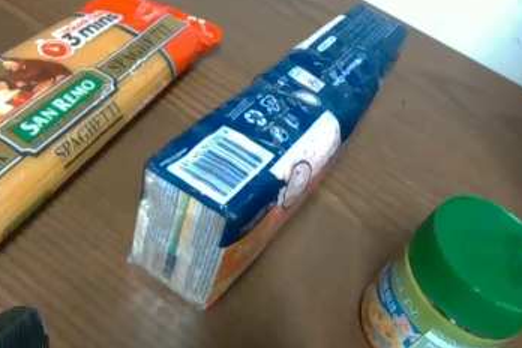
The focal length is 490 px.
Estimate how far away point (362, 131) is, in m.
0.408
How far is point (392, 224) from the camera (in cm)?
34.1
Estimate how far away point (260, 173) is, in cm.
22.8
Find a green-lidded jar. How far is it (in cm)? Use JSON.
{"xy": [455, 296], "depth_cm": 21.5}
